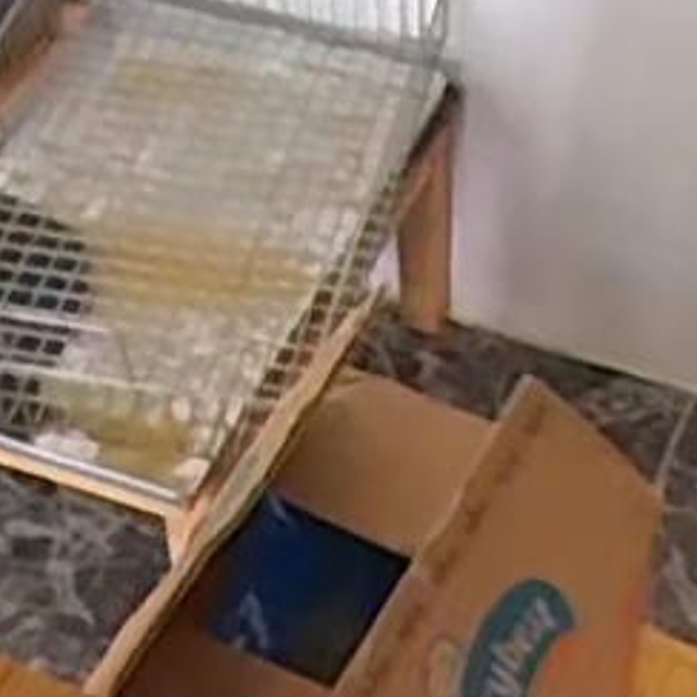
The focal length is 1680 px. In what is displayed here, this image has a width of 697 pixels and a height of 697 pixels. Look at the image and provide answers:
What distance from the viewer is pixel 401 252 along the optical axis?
1.763 metres

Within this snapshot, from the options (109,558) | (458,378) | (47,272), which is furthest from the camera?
(458,378)

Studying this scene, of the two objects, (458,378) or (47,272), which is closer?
(47,272)

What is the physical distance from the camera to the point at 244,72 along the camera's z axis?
1.605 m

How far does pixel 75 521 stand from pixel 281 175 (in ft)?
1.414

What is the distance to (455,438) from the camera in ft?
3.688

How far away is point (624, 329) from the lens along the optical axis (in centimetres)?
183.4

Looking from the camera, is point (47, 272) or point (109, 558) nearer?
point (47, 272)

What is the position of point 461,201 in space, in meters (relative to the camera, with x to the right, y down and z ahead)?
(0.113, -0.146, 1.674)

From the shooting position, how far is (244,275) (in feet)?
4.812

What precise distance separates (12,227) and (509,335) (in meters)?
0.562

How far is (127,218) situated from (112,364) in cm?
20.2

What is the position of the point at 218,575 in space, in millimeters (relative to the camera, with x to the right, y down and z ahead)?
(-81, 141, 1047)

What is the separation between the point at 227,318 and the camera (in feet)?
4.708

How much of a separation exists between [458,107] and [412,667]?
30.98 inches

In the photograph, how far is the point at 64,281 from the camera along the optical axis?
4.863 ft

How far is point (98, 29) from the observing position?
1.692m

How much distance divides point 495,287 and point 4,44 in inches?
21.55

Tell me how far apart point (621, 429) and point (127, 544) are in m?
0.553

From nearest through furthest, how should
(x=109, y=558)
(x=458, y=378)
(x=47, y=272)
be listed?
(x=47, y=272)
(x=109, y=558)
(x=458, y=378)

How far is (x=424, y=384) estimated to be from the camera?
1850 mm

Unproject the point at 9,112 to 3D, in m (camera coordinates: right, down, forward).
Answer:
(-0.317, -0.220, 1.598)
